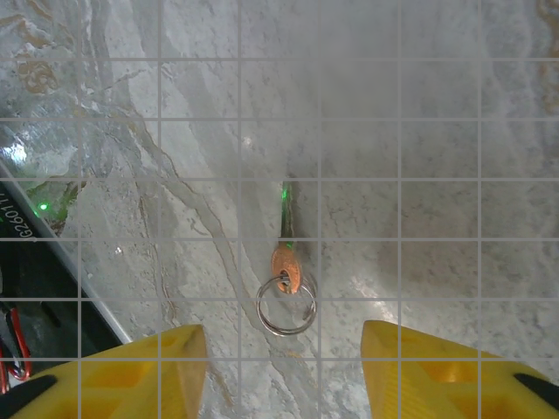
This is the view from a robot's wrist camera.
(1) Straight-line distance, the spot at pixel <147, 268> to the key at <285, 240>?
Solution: 6.9 cm.
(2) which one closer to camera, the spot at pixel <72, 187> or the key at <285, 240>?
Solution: The key at <285, 240>.
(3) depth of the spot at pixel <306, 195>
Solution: 11.2 cm.
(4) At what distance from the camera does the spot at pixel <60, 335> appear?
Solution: 17.2 cm.
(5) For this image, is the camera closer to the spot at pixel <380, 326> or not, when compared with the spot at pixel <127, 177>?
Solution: Yes.
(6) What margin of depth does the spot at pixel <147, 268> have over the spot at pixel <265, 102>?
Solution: 4.0 cm.
